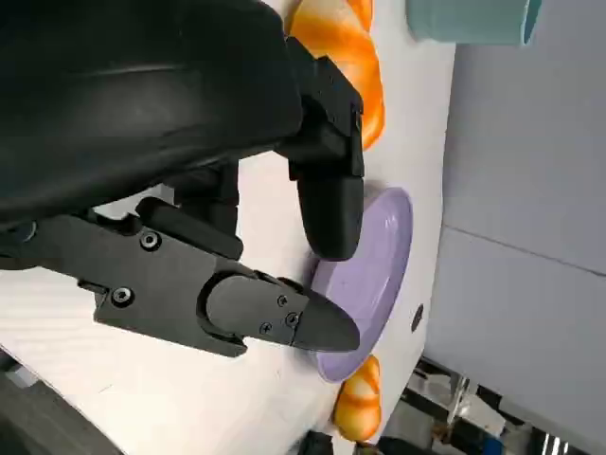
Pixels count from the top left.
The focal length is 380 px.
<question>Camera distance of the surface at (539, 118)?</question>
<answer>43.8 cm or so.</answer>
<question>From the camera, how far is the surface at (565, 103)?</question>
<answer>41.3 cm or so.</answer>
<question>Between the surface at (536, 238) and the surface at (567, 175), which is nearer the lens?</question>
<answer>I'd say the surface at (567, 175).</answer>
<question>Along the viewing direction, how far away is the surface at (311, 390)?</question>
<answer>The camera is 37.7 cm from the surface at (311, 390).</answer>
<question>Give me the range from the camera to the surface at (396, 317).</question>
<answer>The camera is 55.4 cm from the surface at (396, 317).</answer>
<question>From where this photo was taken, how far away is the surface at (576, 220)?</question>
<answer>I'd say 47.6 cm.</answer>
<question>How far do you reckon the surface at (576, 220) is from the surface at (536, 238)?</question>
<answer>It comes to 5.8 cm.</answer>
